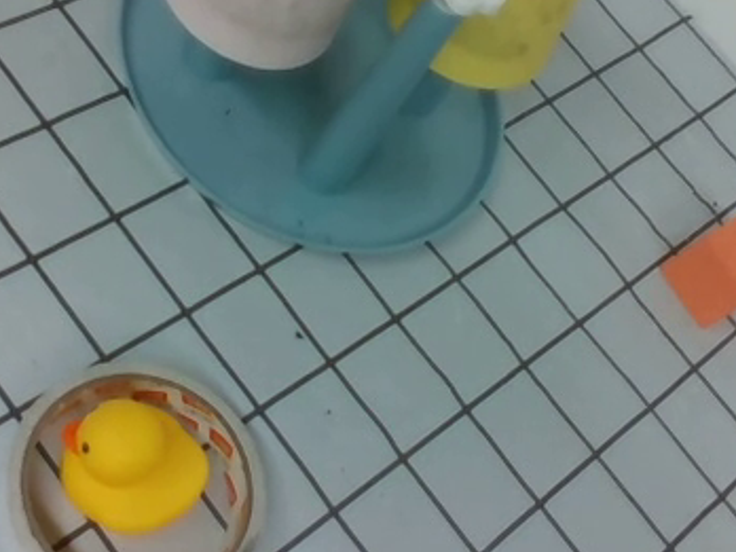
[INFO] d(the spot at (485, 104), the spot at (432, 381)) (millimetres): 152
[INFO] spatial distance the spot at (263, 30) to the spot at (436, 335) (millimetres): 150
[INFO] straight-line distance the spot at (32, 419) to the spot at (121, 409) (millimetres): 34
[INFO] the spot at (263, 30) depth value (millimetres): 504
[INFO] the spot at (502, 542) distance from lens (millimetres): 521
